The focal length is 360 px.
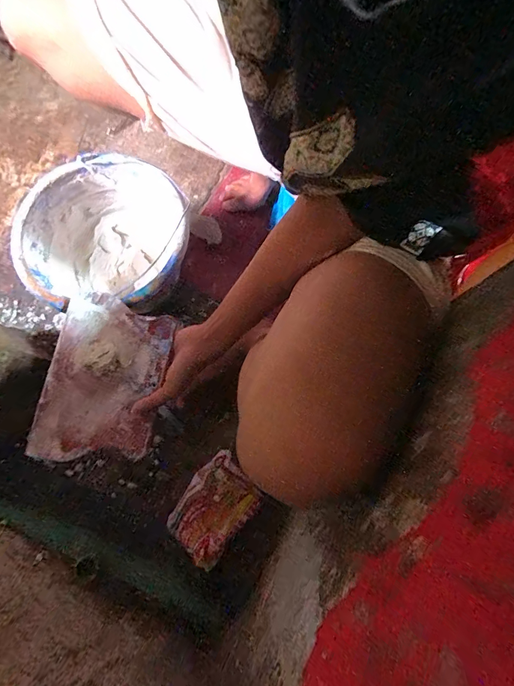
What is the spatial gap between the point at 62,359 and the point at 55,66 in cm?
36.3

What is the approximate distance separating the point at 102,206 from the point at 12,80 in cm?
54.8

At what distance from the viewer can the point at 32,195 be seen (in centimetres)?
52.9

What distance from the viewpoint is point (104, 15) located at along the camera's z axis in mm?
408

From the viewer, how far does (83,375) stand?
0.441 m

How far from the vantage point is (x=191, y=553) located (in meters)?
0.494

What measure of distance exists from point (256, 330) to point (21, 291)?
1.739 ft

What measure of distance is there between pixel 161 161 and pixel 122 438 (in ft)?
1.869

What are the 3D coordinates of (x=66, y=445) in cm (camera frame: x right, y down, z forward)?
(-22.4, 12.1, 42.6)

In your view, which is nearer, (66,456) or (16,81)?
(66,456)

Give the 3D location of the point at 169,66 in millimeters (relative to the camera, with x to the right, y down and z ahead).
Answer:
(-106, -333, 436)

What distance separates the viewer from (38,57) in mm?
445

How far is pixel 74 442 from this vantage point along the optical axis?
0.428 m

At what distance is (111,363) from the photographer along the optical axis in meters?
0.440

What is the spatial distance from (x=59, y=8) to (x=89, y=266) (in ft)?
1.093

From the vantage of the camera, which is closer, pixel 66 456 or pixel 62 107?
pixel 66 456

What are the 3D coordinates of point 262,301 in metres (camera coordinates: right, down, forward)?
(0.006, -0.047, 0.409)

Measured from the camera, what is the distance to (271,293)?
0.403 m

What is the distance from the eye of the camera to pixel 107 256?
2.054 ft

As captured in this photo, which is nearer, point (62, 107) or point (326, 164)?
point (326, 164)

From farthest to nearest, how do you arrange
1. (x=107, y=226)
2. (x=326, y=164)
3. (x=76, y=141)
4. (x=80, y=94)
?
1. (x=76, y=141)
2. (x=107, y=226)
3. (x=80, y=94)
4. (x=326, y=164)

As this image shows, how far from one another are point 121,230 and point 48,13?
0.903 feet

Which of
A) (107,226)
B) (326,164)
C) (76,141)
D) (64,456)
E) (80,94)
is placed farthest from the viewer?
(76,141)
